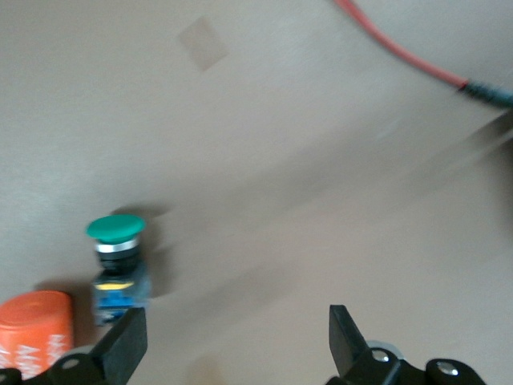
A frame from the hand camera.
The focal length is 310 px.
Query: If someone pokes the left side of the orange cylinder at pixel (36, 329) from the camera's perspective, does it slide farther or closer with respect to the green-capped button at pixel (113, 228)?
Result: closer
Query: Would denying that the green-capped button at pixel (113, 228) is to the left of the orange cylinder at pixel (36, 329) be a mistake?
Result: no
